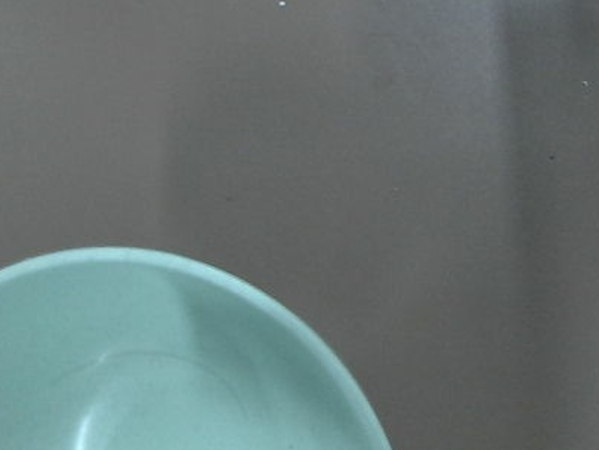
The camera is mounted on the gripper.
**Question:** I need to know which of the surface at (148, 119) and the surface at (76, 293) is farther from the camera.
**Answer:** the surface at (148, 119)

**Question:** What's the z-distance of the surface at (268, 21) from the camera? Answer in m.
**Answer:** 0.411 m

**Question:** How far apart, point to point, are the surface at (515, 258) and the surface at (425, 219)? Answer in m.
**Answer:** 0.052 m

